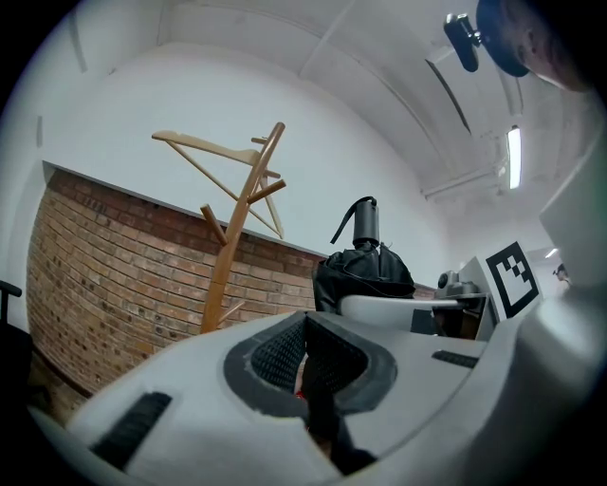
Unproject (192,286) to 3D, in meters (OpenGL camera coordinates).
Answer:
(-0.515, -0.199, -0.550)

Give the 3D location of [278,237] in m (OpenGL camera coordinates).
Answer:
(-0.117, 0.025, -0.653)

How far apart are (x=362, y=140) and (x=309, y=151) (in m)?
0.75

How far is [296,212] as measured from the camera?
734mm

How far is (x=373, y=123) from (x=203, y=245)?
6.768ft

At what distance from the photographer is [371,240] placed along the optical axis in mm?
155

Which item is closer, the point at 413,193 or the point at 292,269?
the point at 292,269

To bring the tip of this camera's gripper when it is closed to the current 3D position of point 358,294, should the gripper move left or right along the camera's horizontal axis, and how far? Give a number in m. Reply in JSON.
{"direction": "right", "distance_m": 0.040}

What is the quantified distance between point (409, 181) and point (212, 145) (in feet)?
6.87

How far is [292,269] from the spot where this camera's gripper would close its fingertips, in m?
0.69

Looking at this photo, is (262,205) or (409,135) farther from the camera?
(409,135)

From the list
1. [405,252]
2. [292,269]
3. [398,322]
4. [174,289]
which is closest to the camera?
[398,322]

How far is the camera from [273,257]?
0.75 m

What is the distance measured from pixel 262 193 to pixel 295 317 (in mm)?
265

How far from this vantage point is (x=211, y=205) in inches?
21.29

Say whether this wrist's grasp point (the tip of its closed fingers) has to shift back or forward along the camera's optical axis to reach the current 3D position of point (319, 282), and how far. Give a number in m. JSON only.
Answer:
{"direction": "forward", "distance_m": 0.028}

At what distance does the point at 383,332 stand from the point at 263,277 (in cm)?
70.3

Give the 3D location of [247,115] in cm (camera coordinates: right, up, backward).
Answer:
(-34.5, 78.1, -66.7)

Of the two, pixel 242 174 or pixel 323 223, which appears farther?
pixel 323 223

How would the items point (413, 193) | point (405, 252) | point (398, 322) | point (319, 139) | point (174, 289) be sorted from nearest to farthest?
point (398, 322) < point (174, 289) < point (319, 139) < point (405, 252) < point (413, 193)

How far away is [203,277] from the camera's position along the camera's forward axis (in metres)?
0.58

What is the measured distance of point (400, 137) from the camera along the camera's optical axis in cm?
134.4

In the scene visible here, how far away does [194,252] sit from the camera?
57.7cm

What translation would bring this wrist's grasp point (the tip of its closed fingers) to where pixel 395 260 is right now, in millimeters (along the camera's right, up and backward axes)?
(84, 36, -20)

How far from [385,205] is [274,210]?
109.9cm

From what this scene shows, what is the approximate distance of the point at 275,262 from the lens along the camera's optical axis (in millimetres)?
756

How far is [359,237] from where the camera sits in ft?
0.53
